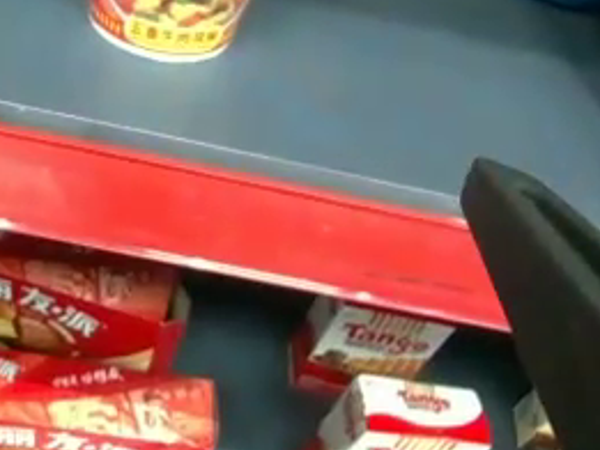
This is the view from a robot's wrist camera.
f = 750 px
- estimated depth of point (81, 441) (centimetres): 50
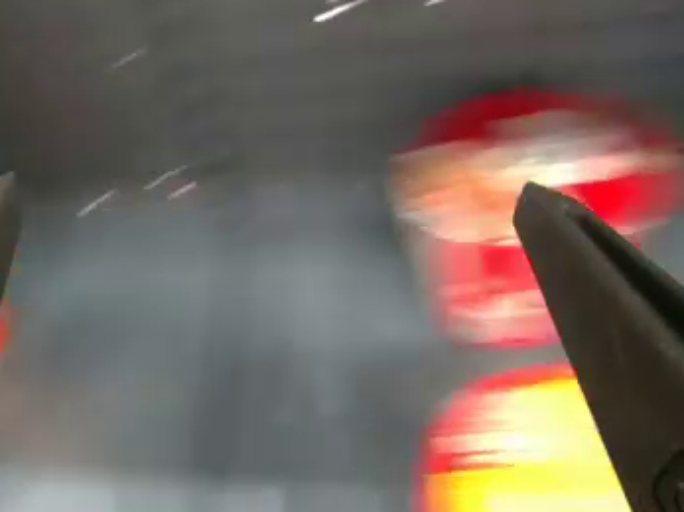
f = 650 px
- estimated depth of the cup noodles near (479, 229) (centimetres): 37
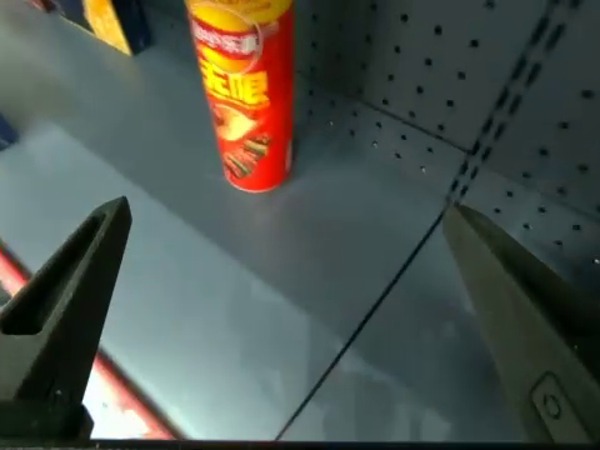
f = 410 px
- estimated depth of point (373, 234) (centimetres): 38
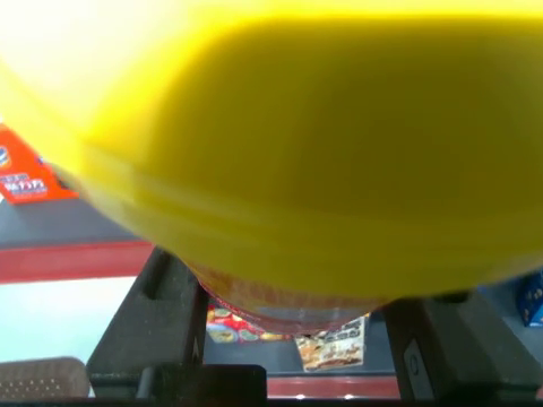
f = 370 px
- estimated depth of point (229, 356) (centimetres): 67
